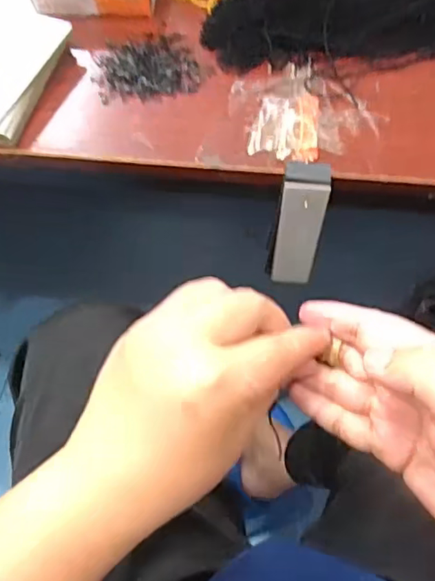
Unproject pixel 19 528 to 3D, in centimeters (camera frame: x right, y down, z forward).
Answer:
(-8.8, 10.6, 22.7)

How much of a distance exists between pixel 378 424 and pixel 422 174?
234mm

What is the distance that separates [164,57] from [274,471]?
1.708 feet

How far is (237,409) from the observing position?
0.22 metres

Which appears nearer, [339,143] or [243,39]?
[339,143]

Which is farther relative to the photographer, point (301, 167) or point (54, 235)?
point (54, 235)

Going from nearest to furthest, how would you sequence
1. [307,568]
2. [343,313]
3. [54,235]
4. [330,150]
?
[343,313]
[307,568]
[330,150]
[54,235]

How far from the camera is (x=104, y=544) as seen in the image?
0.22 m

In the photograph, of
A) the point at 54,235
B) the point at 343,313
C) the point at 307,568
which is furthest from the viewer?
the point at 54,235

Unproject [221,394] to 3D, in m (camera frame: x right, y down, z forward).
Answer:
(0.002, 0.041, 0.209)

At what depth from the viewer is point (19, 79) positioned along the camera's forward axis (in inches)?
18.14

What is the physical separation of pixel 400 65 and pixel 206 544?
41.3cm

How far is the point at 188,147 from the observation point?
437 millimetres

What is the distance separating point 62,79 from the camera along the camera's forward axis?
0.47 metres

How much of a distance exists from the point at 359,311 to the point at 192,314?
8.3cm

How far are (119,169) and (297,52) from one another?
17.7cm

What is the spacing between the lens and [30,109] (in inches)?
17.71

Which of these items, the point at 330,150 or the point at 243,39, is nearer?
the point at 330,150

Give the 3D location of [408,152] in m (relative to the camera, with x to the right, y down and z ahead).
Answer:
(0.143, -0.101, 0.422)

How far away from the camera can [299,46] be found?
47.5 centimetres

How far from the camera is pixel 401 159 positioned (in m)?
0.42

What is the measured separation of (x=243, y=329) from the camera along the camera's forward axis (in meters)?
0.23

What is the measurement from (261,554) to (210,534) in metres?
0.04
